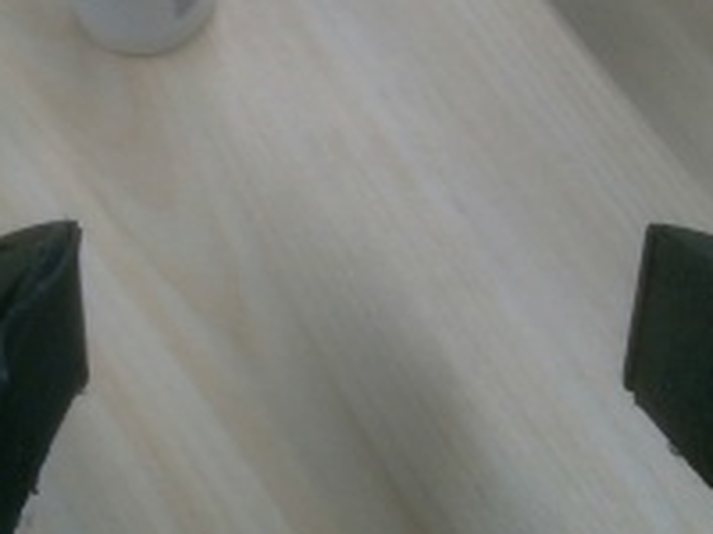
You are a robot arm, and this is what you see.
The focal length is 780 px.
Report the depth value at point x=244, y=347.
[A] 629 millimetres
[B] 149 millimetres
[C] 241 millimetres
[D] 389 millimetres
B
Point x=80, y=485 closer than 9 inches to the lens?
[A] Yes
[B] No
A
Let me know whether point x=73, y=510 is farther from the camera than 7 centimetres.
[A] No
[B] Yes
B
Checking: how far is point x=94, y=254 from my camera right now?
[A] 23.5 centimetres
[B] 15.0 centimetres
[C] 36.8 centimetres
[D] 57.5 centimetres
B
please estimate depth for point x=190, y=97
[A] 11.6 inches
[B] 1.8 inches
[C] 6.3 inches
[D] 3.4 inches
C
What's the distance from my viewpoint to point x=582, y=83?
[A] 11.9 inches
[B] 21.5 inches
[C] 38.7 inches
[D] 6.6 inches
D
